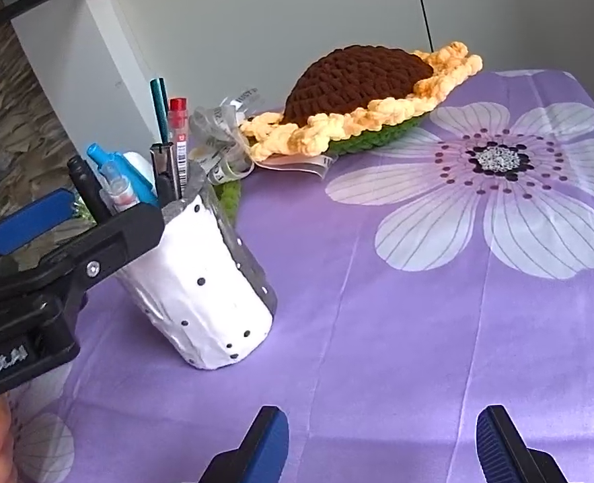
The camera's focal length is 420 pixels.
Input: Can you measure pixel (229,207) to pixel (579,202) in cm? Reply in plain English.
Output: roughly 24.5 centimetres
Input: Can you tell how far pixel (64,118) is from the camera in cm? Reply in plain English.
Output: It's about 80.4 centimetres away.
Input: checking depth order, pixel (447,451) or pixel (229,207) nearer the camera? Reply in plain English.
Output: Going with pixel (447,451).
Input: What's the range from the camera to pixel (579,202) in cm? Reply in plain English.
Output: That's 21.9 centimetres.
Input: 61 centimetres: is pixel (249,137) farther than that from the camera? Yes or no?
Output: No.
